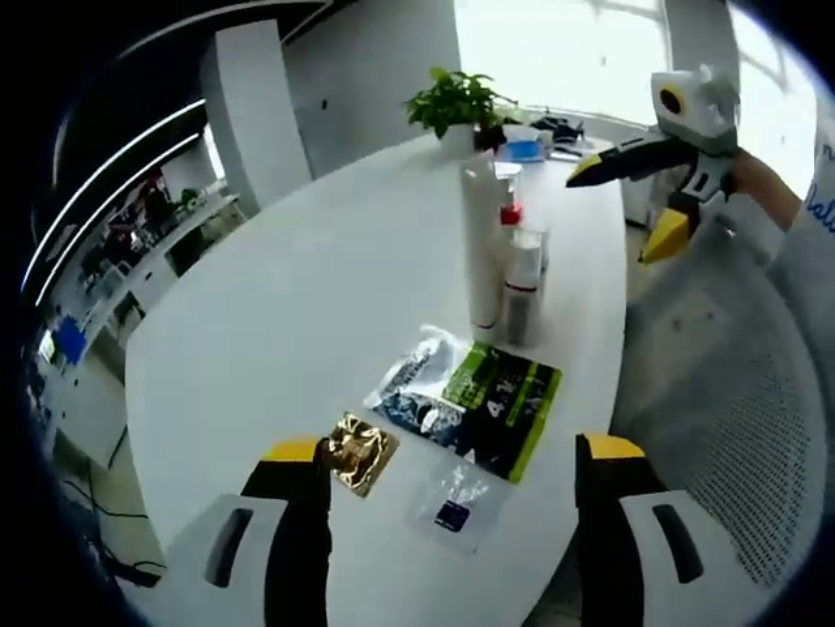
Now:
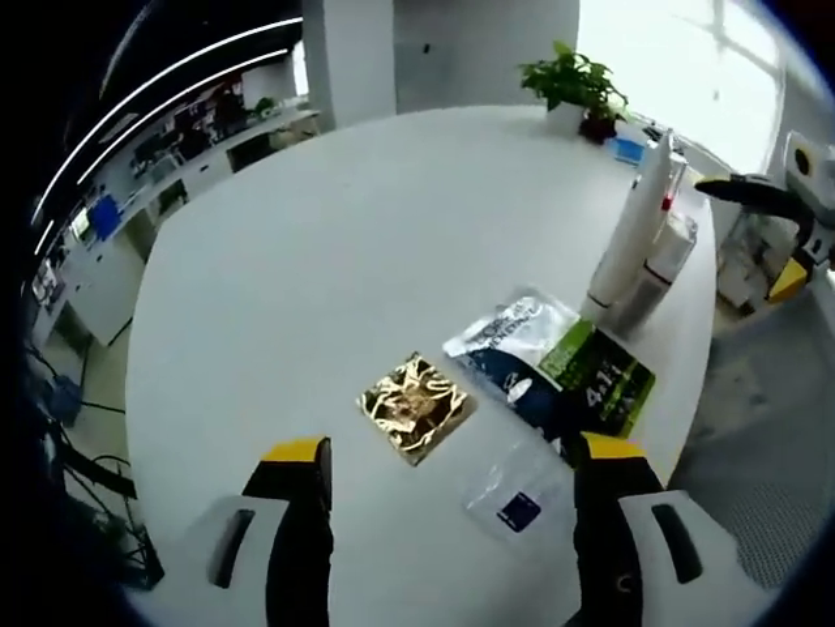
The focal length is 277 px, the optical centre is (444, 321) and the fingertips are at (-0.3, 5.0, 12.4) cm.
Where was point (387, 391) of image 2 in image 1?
[333, 446]
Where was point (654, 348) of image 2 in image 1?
[554, 344]
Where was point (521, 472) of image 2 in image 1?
[446, 484]
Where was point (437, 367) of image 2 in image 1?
[363, 419]
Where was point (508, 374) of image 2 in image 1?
[417, 409]
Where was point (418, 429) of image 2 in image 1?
[359, 470]
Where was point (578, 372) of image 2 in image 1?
[478, 391]
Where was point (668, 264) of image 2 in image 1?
[526, 273]
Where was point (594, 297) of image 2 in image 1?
[475, 323]
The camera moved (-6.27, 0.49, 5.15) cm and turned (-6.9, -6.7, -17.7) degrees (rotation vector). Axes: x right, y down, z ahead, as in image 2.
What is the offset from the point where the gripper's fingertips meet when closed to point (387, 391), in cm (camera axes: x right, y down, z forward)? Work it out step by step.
In image 1: (333, 446)
Lens distortion: too large to triangulate
Estimated depth ≈ 19.7 cm
Right of the camera ≈ -4.2 cm
Down from the camera ≈ 5.1 cm
Offset = (right, down, depth) - fingertips = (-4.2, 5.1, 19.7) - (-0.3, 5.0, 12.4) = (-3.9, 0.1, 7.3) cm
If I closed now, would that point be between the fingertips? no
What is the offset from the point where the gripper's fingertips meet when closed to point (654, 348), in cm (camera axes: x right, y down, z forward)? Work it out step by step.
In image 1: (554, 344)
Lens distortion: too large to triangulate
Estimated depth ≈ 21.6 cm
Right of the camera ≈ 20.8 cm
Down from the camera ≈ 2.6 cm
Offset = (right, down, depth) - fingertips = (20.8, 2.6, 21.6) - (-0.3, 5.0, 12.4) = (21.1, -2.4, 9.2) cm
If I closed now, would that point be between the fingertips? no
